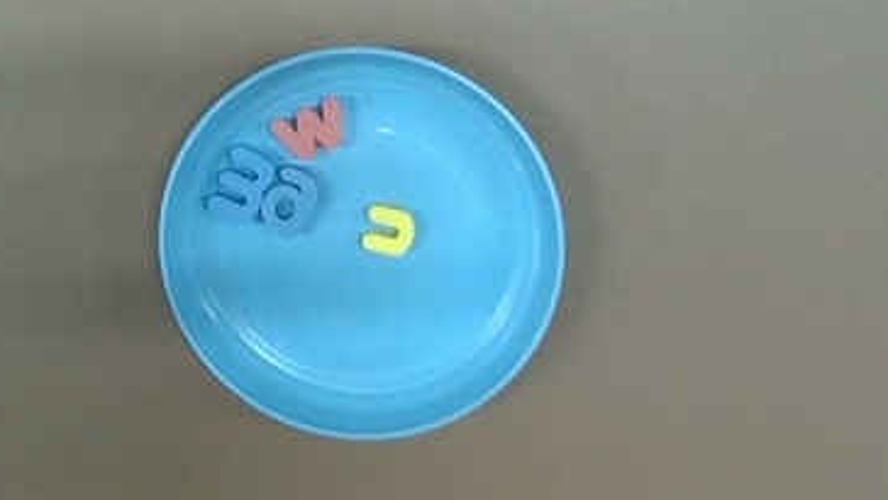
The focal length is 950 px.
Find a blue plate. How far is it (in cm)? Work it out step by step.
Position in the image: (384, 347)
Opposite edges: (159, 243), (564, 243)
Apparent size = 564 - 159 = 405 px
Physical size ≈ 19.7 cm
Distance = focal length · physical size / apparent size = 950 · 19.7 / 405 = 46.2 cm
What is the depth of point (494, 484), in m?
0.525
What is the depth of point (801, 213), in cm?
47.9
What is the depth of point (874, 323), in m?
0.497
